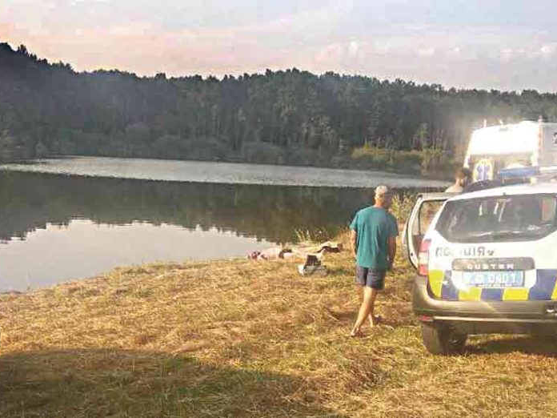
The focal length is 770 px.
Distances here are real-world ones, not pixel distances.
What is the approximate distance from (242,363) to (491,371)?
241 cm

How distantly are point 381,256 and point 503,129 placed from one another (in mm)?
6093

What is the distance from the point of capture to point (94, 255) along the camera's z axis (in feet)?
72.3

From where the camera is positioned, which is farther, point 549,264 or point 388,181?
point 388,181

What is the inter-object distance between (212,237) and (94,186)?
2156 centimetres

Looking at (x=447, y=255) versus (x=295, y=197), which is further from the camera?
(x=295, y=197)

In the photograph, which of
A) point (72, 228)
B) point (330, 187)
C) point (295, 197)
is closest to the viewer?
point (72, 228)

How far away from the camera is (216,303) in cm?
1115

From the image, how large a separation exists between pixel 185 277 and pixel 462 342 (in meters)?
7.55

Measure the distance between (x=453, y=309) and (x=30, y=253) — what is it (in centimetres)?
1743

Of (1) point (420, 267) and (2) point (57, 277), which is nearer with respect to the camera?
(1) point (420, 267)

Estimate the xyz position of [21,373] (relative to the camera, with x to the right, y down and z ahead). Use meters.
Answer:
(-2.54, 1.63, 7.64)

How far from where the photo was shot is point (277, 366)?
7.51 meters

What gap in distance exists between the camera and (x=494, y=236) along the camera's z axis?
6900 millimetres

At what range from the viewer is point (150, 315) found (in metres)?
10.5

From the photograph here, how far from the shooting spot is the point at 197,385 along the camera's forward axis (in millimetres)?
6916

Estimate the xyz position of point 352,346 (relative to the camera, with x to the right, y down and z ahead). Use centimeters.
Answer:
(79, 147, 817)

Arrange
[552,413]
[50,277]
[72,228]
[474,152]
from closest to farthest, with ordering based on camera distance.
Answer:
[552,413] → [474,152] → [50,277] → [72,228]

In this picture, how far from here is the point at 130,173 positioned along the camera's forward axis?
204 ft

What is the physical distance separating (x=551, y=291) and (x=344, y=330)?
3.01m

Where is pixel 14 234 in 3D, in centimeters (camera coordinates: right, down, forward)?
(-887, 85, 2594)

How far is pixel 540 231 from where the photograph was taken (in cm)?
674

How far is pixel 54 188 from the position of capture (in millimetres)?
44168
